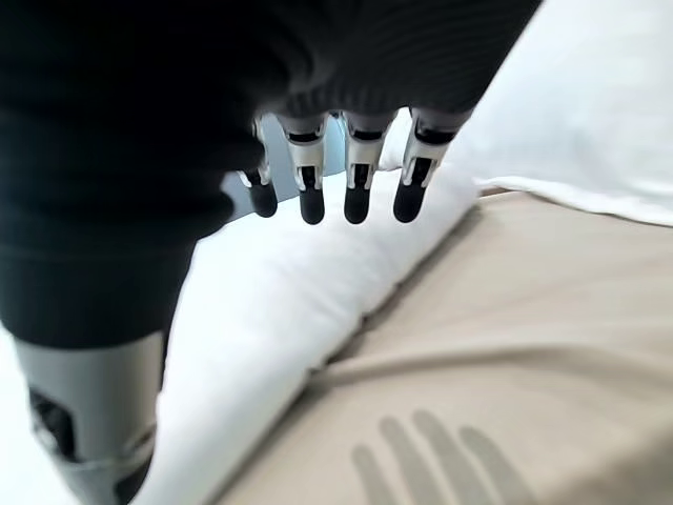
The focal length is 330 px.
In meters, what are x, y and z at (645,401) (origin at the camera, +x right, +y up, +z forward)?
(0.129, -0.053, 0.130)

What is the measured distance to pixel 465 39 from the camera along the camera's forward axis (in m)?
0.067

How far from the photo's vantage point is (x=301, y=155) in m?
0.150

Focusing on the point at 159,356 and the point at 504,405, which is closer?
the point at 159,356

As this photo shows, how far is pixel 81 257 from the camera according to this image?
0.049 metres

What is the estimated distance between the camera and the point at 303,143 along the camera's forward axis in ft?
0.469

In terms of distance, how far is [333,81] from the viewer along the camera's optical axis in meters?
0.075

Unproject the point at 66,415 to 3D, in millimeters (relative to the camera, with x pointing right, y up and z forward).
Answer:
(-47, -27, 61)

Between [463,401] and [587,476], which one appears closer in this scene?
[587,476]

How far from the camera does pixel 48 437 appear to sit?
6.3 cm

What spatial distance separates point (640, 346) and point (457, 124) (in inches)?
5.45

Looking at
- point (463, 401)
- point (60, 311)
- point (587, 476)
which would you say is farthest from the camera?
point (463, 401)

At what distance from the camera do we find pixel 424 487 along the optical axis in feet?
0.429

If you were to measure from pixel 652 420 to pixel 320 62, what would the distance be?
0.169m

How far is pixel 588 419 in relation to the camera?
13.3cm

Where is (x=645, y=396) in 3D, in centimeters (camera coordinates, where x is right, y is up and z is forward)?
(13.0, -5.1, 13.2)

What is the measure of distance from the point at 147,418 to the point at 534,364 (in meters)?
0.166

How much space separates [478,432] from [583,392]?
48mm

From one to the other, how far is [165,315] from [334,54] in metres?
0.060

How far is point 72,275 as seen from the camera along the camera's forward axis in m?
0.051

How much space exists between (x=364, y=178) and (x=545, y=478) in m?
0.141

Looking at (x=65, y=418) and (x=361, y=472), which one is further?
(x=361, y=472)

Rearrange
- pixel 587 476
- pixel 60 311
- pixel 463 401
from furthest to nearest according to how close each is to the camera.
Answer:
1. pixel 463 401
2. pixel 587 476
3. pixel 60 311
